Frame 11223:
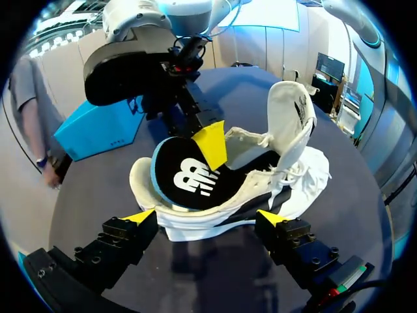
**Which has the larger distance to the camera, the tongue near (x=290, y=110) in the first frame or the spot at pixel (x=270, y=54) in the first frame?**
The spot at pixel (x=270, y=54) in the first frame

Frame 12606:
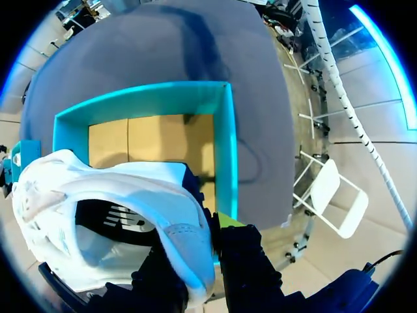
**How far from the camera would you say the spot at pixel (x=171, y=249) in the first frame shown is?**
~0.164 meters

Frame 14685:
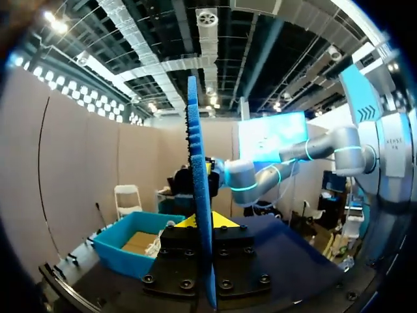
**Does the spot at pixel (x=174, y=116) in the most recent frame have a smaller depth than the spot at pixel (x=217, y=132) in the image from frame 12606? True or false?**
False

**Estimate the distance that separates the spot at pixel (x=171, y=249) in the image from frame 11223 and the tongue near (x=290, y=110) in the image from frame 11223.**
~0.218 meters

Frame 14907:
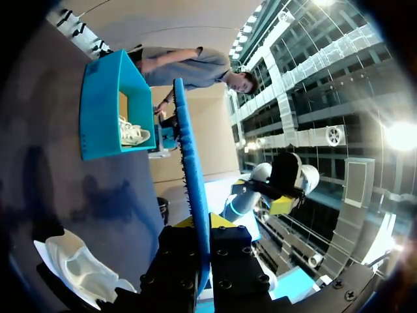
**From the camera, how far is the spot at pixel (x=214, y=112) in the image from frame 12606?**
~0.298 meters

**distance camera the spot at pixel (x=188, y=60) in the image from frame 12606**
~0.304 meters

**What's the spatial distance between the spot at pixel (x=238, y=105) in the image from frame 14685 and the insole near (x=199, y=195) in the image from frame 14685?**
~8.386 meters

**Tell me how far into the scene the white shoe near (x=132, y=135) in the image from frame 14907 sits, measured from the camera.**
~0.434 meters

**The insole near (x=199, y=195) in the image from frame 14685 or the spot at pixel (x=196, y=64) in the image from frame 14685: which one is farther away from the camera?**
The spot at pixel (x=196, y=64) in the image from frame 14685

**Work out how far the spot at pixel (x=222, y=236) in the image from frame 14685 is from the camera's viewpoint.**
~0.074 meters

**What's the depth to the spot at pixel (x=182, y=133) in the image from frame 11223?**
~0.122 meters

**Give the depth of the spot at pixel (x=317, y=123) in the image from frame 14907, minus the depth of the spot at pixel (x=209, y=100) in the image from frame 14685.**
-3.701 meters

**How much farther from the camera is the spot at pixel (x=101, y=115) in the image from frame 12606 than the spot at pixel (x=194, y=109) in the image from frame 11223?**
0.125 meters

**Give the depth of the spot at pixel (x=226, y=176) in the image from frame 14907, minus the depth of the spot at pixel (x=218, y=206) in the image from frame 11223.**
2.292 meters

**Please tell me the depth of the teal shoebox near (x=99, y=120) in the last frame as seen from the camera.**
~0.254 meters

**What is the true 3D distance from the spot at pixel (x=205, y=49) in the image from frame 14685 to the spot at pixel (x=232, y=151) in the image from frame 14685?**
~3.777 meters

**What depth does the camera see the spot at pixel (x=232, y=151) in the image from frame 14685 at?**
~2.336 meters

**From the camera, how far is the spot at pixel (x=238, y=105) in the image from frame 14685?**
~7.579 meters

